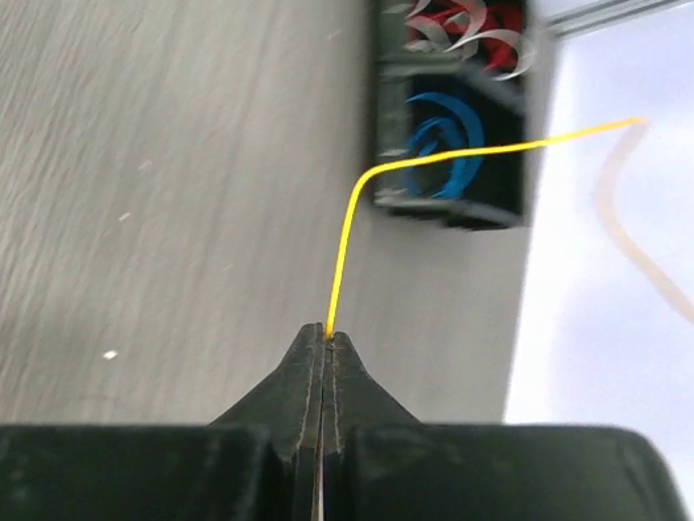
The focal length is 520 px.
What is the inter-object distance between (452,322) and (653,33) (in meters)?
0.528

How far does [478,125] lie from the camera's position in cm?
53.0

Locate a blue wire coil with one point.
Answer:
(444, 146)

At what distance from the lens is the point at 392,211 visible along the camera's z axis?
0.474 m

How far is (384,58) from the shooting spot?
42.9 cm

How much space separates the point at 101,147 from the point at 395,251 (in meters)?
0.276

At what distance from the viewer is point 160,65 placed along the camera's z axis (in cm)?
32.2

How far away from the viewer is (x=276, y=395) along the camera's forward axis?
0.093 m

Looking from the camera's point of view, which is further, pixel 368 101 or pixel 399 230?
pixel 399 230

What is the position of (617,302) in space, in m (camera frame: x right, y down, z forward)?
(0.337, 0.053, 0.649)

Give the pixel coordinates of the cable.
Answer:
(343,244)

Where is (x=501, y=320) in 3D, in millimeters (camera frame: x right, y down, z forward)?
(190, 74, 642)

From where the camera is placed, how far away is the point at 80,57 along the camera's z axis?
0.286 metres

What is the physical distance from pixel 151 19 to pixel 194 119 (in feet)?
0.207

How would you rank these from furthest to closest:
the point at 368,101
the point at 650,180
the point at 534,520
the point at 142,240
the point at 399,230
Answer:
the point at 650,180 > the point at 399,230 > the point at 368,101 > the point at 142,240 > the point at 534,520

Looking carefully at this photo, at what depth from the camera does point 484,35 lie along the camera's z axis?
1.672 ft

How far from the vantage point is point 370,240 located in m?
0.462

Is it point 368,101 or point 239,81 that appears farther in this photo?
point 368,101

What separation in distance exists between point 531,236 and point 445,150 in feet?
0.790
